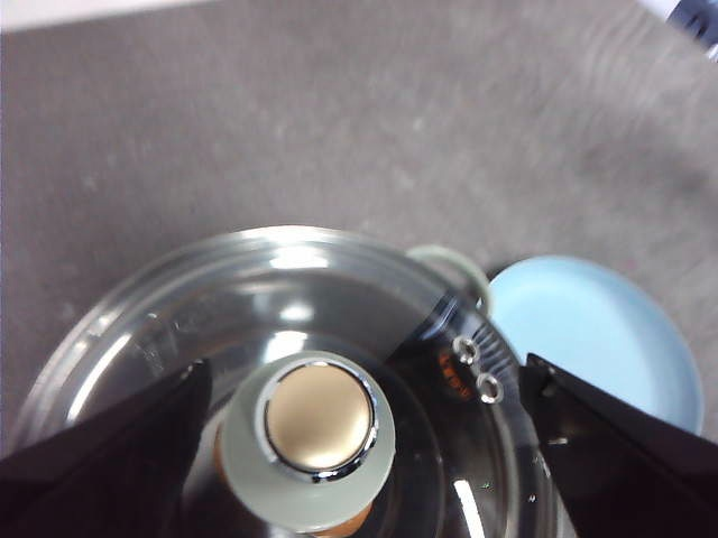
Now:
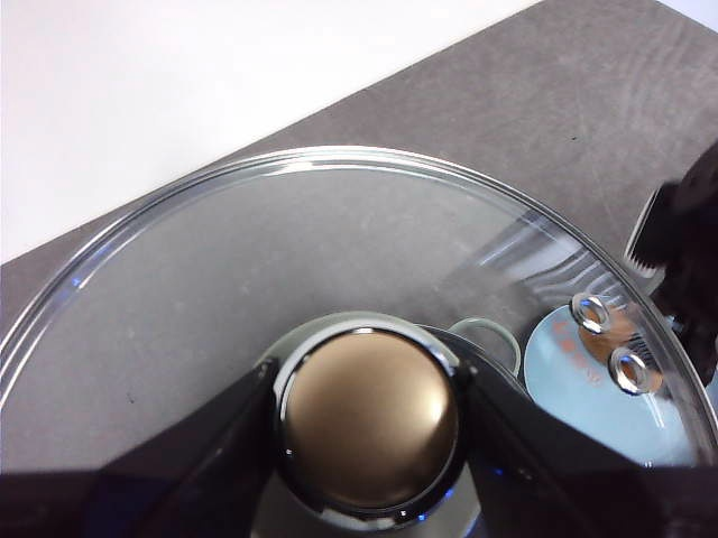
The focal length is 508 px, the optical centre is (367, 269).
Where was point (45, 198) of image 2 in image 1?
out of view
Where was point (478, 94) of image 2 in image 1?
[432, 22]
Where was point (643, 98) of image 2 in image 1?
[605, 68]
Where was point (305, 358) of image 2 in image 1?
moved
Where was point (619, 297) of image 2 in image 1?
moved
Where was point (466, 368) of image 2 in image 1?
on the gripper
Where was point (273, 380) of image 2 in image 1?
on the gripper
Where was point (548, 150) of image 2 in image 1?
[504, 98]
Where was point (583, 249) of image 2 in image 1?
moved
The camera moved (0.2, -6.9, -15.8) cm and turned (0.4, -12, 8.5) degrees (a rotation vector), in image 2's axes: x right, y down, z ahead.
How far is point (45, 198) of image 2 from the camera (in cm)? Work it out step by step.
In image 1: out of view, so can't triangulate
Estimated depth: about 64.6 cm
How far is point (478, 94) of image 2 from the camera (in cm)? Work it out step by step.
In image 1: (432, 22)
Lens distortion: small
Corrected for the turn = (432, 22) rotated by (-0.4, 12, -8.5) degrees = (504, 1)
Shift in y = 1 - 94 = -93 px
Pixels from centre = 1 - 269 = -268 px
Depth = (focal length * move down - pixels from centre * move ahead) / shift = (508 * (-6.9) - (-268) * (-15.8)) / (-93) = (-3505.2 - 4234.4) / (-93) = -7739.6 / (-93) = 83.2 cm
